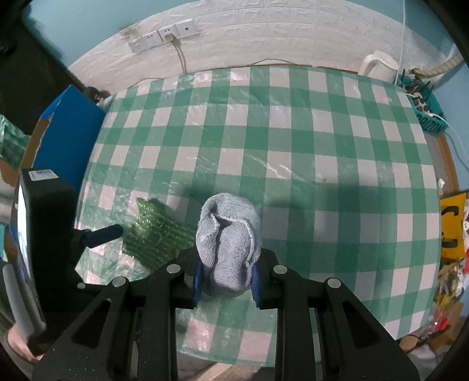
- I need to know which of the grey knitted cloth located at <228, 243> and the green scouring cloth located at <155, 238> is farther from the camera.
- The green scouring cloth
- What is the distance between the green scouring cloth located at <155, 238> and the green checkered cloth located at <328, 152>, measured point to point?
- 24 cm
- Tell me how wide the grey knitted cloth located at <228, 243> is.
- 3 cm
- How far does the green checkered cloth located at <328, 152> lie from the point of view of this shot?
- 20 cm
